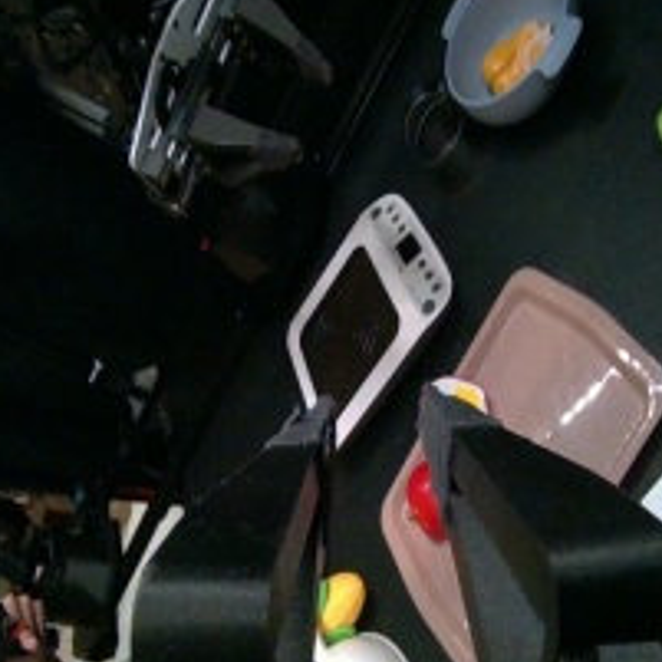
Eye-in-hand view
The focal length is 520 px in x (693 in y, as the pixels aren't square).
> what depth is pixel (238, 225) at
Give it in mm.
649 mm
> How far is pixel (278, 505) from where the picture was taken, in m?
0.090 m
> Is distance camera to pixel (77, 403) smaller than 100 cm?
Yes
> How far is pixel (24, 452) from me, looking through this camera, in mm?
811 mm
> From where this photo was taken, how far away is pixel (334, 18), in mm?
715 mm
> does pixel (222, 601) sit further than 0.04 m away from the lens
Yes
